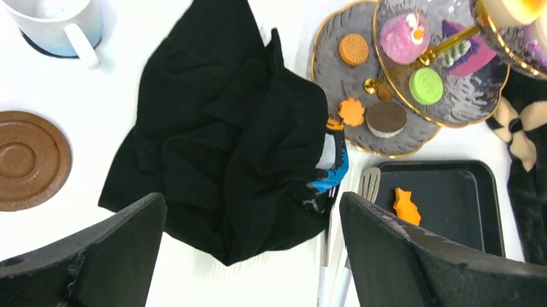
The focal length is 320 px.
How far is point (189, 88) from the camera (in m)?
0.376
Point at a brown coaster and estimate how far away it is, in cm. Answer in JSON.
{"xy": [11, 160], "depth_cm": 34.5}
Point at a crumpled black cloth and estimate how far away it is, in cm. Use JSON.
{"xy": [234, 151], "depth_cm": 35.4}
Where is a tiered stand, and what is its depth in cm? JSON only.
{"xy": [326, 51], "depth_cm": 46.9}
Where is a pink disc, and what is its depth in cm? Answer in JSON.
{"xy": [405, 38], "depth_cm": 35.2}
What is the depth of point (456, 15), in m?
0.379
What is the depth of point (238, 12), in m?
0.434
